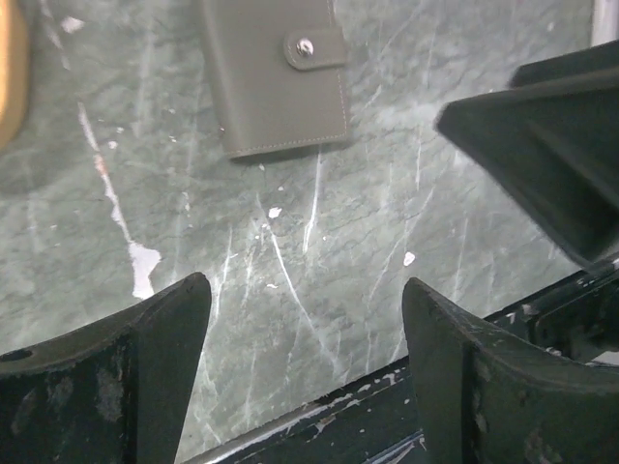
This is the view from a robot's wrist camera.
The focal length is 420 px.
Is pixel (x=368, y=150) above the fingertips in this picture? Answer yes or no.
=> Yes
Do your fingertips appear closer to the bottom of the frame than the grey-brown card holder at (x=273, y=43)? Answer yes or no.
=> Yes
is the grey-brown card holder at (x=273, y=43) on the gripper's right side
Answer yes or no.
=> No
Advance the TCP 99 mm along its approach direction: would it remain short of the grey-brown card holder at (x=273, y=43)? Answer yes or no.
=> Yes
